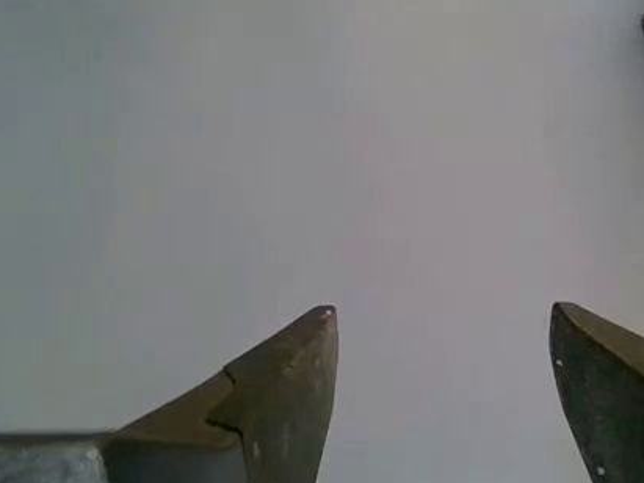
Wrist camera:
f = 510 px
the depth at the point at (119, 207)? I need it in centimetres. 34.2 centimetres.
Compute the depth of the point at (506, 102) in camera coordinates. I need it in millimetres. 351 millimetres.
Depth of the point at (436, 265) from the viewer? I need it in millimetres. 306 millimetres.
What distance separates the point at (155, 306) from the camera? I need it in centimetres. 31.3 centimetres.
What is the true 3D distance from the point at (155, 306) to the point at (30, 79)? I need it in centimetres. 20.4 centimetres.
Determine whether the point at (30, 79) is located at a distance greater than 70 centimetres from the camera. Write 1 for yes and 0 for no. 0
